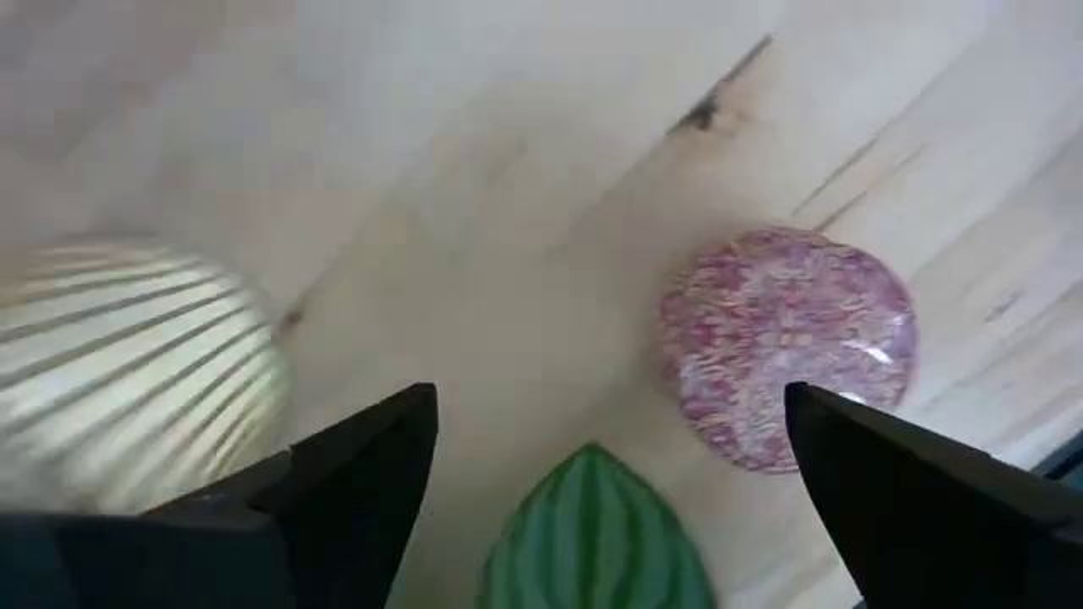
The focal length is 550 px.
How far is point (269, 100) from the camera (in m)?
0.139
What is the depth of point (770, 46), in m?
0.148
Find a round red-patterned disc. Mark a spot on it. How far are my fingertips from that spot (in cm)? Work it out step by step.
Where the fingertips would meet: pixel (597, 405), depth ≈ 11.0 cm
Round red-patterned disc: pixel (787, 310), depth ≈ 17.1 cm
Forward = object depth − fingertip depth = 17.1 − 11.0 = 6.1 cm
Right of the fingertips ≈ 6.5 cm
Down from the fingertips ≈ -1.9 cm
Distance = √(forward² + right² + down²) = √(6.1² + 6.5² + (-1.9)²) = 9.1 cm
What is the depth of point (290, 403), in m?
0.164
